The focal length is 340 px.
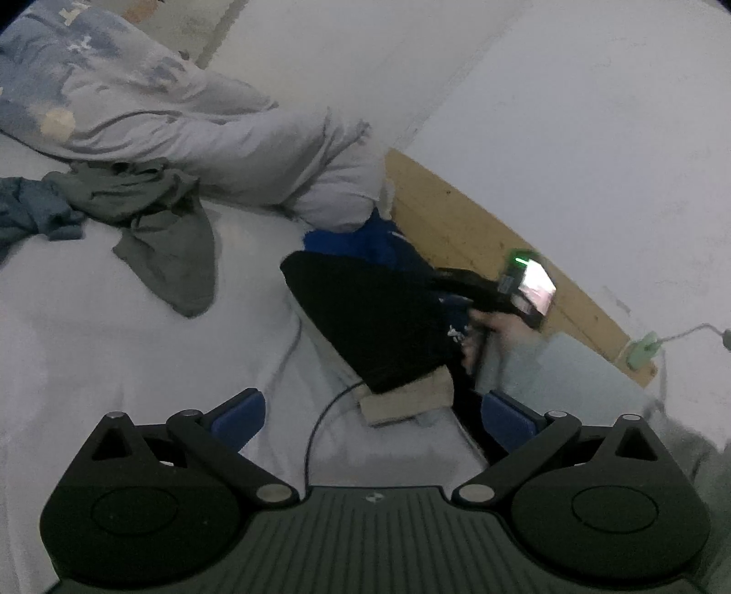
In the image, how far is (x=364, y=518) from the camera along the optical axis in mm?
52

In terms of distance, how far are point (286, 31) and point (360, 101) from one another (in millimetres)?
466

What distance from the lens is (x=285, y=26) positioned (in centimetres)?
89.8

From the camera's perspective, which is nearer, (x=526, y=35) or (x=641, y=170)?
(x=641, y=170)

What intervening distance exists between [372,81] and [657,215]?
121.8cm

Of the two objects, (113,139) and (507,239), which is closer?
(113,139)

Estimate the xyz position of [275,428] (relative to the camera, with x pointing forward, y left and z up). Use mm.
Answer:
(358, 112, -134)

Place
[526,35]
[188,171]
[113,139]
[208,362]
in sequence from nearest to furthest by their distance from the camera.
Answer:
[208,362] → [113,139] → [188,171] → [526,35]

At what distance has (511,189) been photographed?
1.13m

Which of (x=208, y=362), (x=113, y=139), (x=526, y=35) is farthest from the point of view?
(x=526, y=35)

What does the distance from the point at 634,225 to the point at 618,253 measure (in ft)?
0.38

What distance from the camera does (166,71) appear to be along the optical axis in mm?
572

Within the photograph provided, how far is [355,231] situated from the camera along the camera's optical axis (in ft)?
3.41

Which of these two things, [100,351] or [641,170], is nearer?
[100,351]

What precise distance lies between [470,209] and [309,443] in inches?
42.19

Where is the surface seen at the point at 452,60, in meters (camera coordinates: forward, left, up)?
(1.286, -0.373, 1.193)

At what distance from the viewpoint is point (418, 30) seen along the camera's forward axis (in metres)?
1.11

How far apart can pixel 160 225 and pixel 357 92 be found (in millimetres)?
1147

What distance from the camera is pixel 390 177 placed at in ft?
4.90

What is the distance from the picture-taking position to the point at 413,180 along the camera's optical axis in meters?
1.40

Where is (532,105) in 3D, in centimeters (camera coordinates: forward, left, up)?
(109.4, -64.1, 82.4)

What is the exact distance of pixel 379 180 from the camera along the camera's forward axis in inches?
39.49

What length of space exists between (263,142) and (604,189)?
1.04 metres
